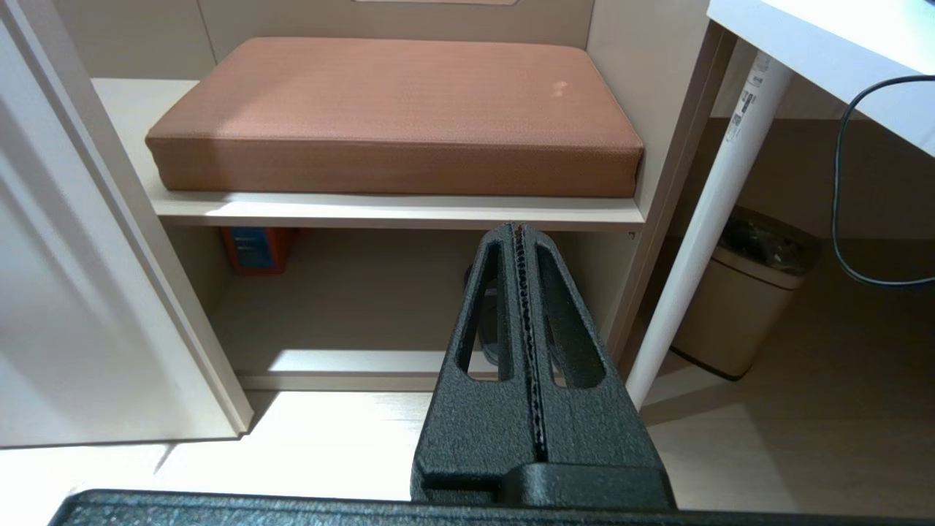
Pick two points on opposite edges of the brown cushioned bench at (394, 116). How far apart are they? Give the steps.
Actual size ≈ 64.4 cm
Edge pixels: (166, 113), (628, 120)
Size in the image = √((628 - 166)² + (120 - 113)²) = 462 px
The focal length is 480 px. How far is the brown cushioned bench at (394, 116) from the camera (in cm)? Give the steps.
Depth = focal length × actual size / size in the image = 480 × 64.4 / 462 = 66.9 cm
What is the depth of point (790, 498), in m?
0.770
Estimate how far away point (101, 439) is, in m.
0.795
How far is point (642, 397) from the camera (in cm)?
76.9
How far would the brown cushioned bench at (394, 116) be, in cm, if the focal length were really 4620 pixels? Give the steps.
Depth = focal length × actual size / size in the image = 4620 × 64.4 / 462 = 644.0 cm
